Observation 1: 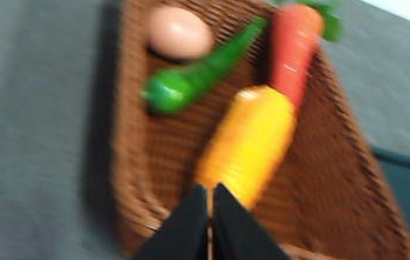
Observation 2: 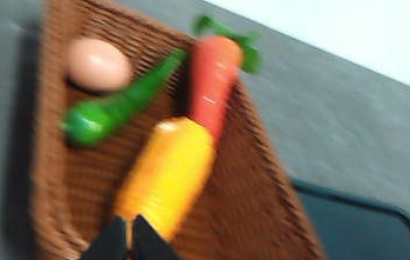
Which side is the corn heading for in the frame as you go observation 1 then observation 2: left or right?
left
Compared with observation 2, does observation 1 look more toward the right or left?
left
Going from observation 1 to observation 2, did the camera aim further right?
yes
